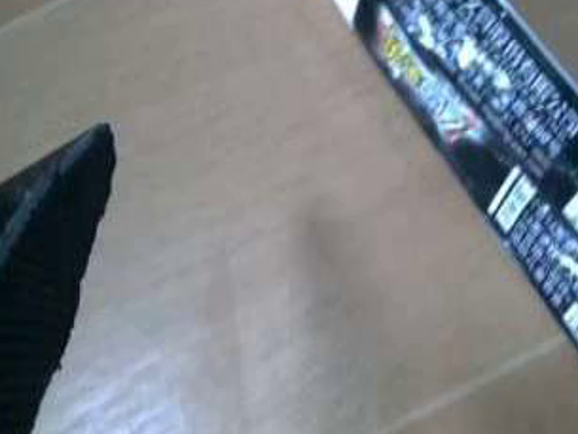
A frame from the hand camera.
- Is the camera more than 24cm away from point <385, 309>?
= No
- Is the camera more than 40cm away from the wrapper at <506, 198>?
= No
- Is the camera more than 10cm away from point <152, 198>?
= Yes
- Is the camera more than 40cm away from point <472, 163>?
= No
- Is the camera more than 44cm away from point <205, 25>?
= No
